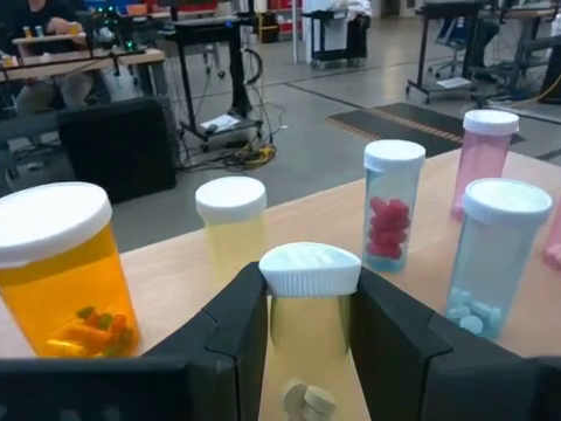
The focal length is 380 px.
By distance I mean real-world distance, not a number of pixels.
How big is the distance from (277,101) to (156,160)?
7.220 feet

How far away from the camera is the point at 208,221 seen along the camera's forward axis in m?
0.142

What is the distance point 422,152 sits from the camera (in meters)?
0.168

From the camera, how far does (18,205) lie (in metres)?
0.130

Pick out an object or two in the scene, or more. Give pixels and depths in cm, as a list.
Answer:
- yellowish bottle [306,271]: 9.3 cm

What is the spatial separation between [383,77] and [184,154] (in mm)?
3089

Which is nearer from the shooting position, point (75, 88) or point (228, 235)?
point (228, 235)

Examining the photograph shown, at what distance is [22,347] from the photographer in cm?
16.2

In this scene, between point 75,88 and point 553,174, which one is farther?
point 75,88

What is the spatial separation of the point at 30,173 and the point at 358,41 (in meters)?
4.645

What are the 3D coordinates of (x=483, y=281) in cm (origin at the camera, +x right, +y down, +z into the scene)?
(7.6, 2.6, 14.2)

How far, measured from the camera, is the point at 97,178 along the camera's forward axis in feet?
7.634

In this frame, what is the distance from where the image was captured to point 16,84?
8.306 ft

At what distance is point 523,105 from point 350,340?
14.086 feet

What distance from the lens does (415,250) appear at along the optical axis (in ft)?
0.683

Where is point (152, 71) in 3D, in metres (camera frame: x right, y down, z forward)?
(-0.895, -0.969, 2.628)

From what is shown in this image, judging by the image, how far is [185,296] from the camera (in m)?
0.186

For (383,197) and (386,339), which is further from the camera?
(383,197)
